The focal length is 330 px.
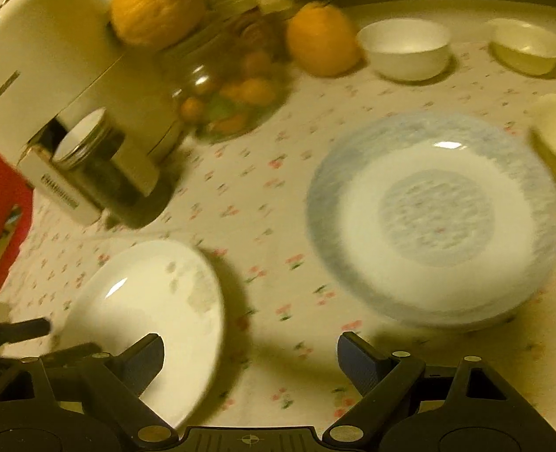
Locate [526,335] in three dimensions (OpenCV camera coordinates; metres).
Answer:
(0.156, 0.061, 0.150)

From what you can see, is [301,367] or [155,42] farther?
[155,42]

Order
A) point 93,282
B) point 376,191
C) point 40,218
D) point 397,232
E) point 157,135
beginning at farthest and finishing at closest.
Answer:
point 40,218 > point 157,135 > point 93,282 > point 376,191 > point 397,232

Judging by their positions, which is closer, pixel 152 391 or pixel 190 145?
pixel 152 391

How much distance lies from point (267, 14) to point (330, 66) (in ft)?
0.452

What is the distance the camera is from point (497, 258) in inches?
6.76

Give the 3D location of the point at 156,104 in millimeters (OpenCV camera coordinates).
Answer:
(-140, -146, 349)

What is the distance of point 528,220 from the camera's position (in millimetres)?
169

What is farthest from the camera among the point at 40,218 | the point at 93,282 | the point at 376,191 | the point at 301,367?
the point at 40,218

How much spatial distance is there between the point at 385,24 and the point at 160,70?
11.02 inches

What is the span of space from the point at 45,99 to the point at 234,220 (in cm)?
24.4

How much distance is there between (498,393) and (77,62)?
0.396 metres

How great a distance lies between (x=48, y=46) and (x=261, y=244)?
11.71 inches

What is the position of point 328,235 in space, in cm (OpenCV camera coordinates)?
(3.3, 0.6, 21.4)

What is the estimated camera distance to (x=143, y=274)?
268 millimetres

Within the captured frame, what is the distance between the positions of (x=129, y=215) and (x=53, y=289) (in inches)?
5.92

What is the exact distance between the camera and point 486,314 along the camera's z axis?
142 mm

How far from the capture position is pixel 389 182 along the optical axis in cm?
23.5

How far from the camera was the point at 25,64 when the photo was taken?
0.228 metres

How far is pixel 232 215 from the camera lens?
0.288m

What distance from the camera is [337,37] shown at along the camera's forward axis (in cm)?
33.0

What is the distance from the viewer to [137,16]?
0.788ft
